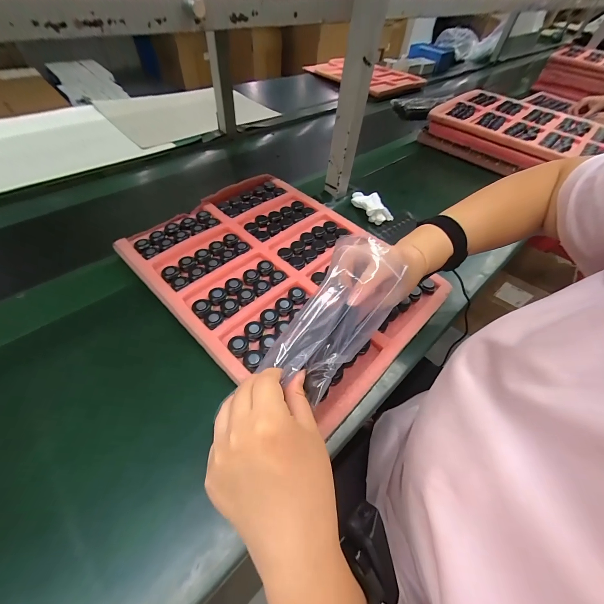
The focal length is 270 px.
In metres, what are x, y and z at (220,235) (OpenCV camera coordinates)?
(-0.159, -0.128, 0.532)

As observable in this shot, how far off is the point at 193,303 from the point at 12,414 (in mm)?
256

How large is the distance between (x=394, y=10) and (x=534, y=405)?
63.0 cm

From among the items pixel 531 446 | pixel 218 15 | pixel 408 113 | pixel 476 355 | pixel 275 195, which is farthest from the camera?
pixel 408 113

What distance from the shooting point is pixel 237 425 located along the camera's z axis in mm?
184

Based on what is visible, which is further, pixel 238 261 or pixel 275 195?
pixel 275 195

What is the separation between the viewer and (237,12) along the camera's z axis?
329mm

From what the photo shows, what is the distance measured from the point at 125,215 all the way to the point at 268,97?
96.3cm

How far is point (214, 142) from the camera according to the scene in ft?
2.696

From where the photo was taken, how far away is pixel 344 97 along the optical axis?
1.630 feet

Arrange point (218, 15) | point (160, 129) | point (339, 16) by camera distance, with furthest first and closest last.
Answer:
point (160, 129) > point (339, 16) > point (218, 15)

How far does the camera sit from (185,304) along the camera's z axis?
1.390 ft

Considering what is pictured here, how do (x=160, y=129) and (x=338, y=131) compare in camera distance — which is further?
(x=160, y=129)

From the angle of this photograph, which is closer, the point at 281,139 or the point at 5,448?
the point at 5,448

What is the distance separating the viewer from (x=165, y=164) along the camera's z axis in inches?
28.54

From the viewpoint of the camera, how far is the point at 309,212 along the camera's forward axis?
0.588 metres

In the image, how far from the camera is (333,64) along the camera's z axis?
1.340 m

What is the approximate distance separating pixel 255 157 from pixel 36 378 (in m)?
0.722

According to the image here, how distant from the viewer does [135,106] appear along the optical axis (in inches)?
32.55

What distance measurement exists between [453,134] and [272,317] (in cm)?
79.8

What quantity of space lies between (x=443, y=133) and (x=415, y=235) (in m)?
0.689

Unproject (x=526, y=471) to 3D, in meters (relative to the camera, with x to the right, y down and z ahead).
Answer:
(0.128, 0.097, 0.156)

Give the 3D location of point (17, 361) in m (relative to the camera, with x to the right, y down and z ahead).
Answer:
(-0.382, 0.079, 0.367)
